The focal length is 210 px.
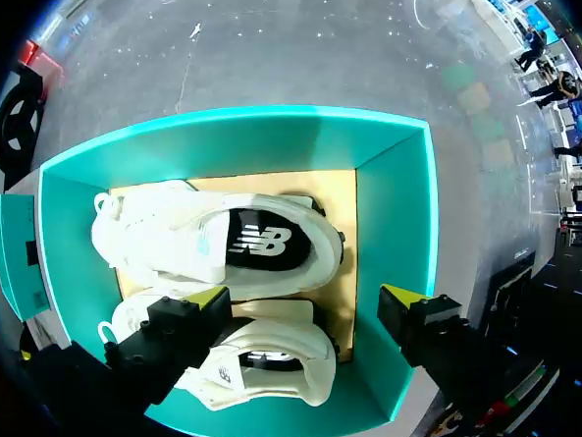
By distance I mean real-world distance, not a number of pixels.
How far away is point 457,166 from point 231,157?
35.9 centimetres

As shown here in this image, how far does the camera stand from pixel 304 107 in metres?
0.105

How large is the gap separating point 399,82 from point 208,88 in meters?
0.299

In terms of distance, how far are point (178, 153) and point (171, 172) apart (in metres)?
0.061

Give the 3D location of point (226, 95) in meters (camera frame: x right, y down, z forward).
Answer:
(-0.090, -0.165, 0.237)

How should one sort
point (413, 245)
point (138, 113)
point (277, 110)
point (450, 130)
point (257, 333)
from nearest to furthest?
point (277, 110), point (413, 245), point (257, 333), point (138, 113), point (450, 130)

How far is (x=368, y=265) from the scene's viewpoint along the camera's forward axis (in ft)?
0.719

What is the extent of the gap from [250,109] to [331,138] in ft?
0.210

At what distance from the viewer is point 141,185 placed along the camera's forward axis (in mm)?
223

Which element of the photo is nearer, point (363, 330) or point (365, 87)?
point (363, 330)

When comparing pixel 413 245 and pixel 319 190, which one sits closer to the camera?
pixel 413 245

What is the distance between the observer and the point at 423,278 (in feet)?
0.401

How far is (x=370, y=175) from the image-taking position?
0.665 feet

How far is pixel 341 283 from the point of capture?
25.1 centimetres

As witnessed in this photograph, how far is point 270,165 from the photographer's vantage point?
0.673 ft

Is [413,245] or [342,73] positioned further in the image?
[342,73]

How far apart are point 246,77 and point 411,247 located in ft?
0.941

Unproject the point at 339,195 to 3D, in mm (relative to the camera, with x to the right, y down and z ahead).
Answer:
(58, -27, 244)

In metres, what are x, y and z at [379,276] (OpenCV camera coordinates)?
(0.089, 0.060, 0.193)

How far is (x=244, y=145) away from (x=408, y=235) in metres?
0.142

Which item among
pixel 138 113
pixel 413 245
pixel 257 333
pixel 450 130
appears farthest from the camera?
pixel 450 130

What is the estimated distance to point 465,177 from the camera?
27.2cm

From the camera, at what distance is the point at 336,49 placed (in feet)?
0.802
